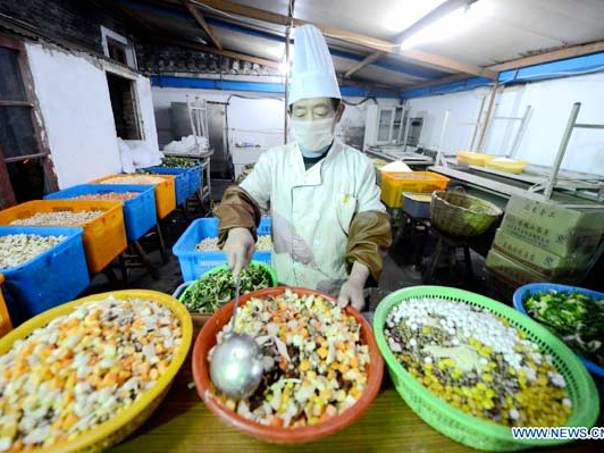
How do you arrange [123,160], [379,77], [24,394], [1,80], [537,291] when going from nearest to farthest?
[24,394] < [537,291] < [1,80] < [123,160] < [379,77]

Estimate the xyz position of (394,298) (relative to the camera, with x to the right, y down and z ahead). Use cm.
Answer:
(41, 32, 119)

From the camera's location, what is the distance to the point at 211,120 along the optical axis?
10.1 m

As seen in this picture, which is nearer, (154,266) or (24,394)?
(24,394)

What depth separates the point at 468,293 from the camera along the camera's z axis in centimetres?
128

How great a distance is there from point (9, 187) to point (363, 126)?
12038mm

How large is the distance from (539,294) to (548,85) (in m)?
6.20

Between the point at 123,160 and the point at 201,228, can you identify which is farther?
the point at 123,160

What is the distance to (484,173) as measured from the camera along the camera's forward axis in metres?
5.27

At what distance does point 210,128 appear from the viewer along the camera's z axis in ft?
33.2

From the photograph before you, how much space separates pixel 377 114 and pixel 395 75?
1412mm

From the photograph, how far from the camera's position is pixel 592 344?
1.13m

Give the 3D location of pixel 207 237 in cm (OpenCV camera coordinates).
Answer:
(-135, 16, 361)

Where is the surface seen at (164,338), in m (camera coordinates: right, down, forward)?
(-0.53, 0.43, 0.97)

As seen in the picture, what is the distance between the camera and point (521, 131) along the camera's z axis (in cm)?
586

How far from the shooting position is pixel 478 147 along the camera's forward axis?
7088mm

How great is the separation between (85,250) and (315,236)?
2374 millimetres

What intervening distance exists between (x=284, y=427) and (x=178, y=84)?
12519 mm

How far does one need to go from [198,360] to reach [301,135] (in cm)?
134

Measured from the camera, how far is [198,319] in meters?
1.26

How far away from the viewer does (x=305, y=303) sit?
118 cm

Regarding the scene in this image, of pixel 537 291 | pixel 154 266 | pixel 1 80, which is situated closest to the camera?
pixel 537 291

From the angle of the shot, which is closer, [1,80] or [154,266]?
[1,80]
